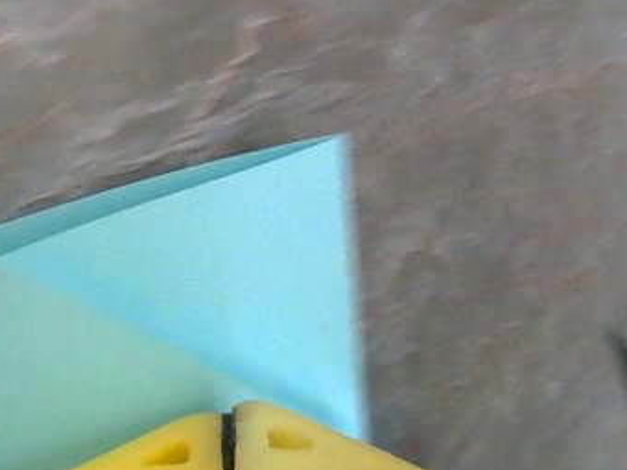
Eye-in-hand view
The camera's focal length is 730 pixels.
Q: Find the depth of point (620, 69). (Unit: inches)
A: 9.3 inches.
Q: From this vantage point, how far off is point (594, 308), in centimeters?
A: 23.3 centimeters.
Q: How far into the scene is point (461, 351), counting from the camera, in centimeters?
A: 17.5 centimeters.
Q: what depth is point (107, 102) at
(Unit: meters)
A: 0.097 meters.
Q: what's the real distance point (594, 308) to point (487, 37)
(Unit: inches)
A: 4.0 inches.
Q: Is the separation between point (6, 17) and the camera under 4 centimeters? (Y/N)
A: N.
